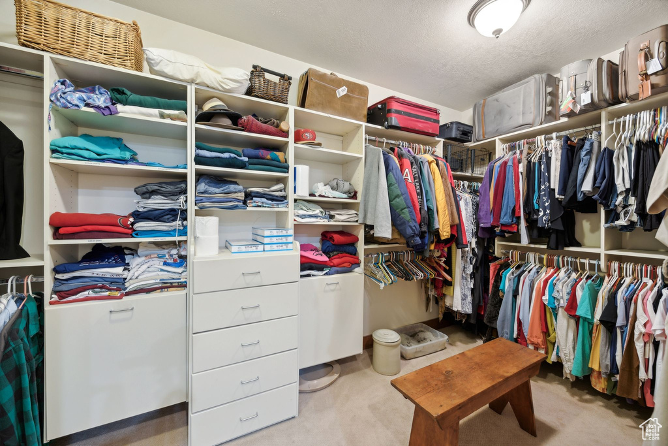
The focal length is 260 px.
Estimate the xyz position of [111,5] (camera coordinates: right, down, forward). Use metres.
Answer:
(-1.37, -1.34, 1.61)

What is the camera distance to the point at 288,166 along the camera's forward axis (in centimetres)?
185

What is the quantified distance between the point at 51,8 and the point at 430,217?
97.4 inches

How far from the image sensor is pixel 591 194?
1812mm

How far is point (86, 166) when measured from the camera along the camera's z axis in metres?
1.43

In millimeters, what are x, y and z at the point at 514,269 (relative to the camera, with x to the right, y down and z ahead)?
(1620, 416, 2355)

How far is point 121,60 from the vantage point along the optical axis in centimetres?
142

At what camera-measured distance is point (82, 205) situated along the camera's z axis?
1604 mm

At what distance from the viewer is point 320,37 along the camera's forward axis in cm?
189

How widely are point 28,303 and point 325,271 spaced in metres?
1.60

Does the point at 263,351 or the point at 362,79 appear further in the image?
the point at 362,79

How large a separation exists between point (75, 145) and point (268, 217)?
115 centimetres

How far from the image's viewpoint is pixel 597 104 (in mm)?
1806

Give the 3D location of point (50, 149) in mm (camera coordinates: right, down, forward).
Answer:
(-1442, -375, 1334)

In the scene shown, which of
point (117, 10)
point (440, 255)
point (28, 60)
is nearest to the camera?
point (28, 60)

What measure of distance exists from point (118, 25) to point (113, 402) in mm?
2039

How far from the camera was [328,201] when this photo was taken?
7.09 feet

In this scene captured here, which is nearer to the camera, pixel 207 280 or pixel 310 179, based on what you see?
pixel 207 280

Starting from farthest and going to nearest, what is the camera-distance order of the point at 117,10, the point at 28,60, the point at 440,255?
the point at 440,255 > the point at 117,10 > the point at 28,60

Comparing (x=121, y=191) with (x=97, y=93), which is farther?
(x=121, y=191)

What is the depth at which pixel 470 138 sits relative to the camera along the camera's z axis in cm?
275

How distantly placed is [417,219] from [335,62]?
1.47m

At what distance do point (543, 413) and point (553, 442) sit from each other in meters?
0.27
